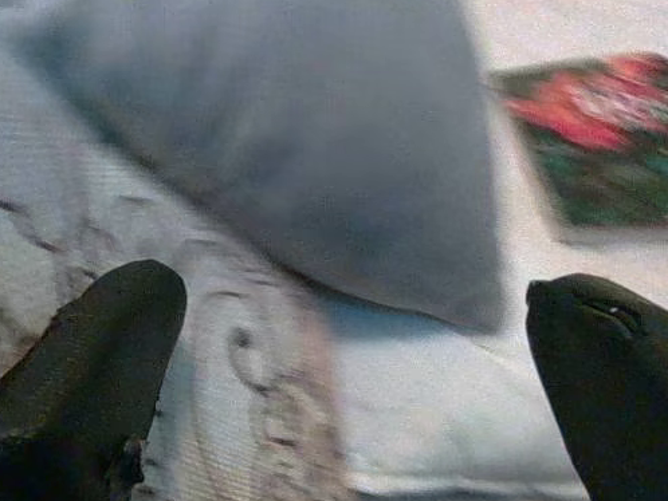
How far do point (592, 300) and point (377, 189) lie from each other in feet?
0.522

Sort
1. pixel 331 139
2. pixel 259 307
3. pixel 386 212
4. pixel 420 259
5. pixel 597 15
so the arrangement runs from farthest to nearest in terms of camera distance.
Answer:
pixel 597 15 → pixel 420 259 → pixel 386 212 → pixel 331 139 → pixel 259 307

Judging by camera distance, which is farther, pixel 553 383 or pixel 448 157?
pixel 448 157

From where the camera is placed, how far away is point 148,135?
0.656 feet

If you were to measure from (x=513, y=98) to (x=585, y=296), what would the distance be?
16.03 inches

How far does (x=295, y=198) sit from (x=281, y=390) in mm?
86

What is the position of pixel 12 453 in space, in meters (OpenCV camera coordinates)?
(-0.035, 0.022, 0.056)

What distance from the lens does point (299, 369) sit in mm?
191

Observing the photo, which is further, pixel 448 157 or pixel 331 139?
pixel 448 157

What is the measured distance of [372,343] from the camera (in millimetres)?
317

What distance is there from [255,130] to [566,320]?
14.8 centimetres

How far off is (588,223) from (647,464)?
318 mm

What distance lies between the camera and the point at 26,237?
103 millimetres

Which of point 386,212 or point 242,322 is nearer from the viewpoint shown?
point 242,322

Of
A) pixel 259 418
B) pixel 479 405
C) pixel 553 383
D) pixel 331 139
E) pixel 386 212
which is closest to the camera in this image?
pixel 553 383

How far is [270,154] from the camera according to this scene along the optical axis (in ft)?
0.706

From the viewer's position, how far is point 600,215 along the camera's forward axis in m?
0.366

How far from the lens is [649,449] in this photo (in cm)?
7.2

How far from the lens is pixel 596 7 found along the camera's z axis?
23.13 inches

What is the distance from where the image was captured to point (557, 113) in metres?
0.442

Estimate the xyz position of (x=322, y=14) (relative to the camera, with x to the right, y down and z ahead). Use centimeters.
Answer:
(-0.5, -9.7, 22.2)

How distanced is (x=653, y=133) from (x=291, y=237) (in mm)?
323

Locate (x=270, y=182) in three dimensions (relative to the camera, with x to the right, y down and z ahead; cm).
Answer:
(-2.6, -2.7, 22.1)
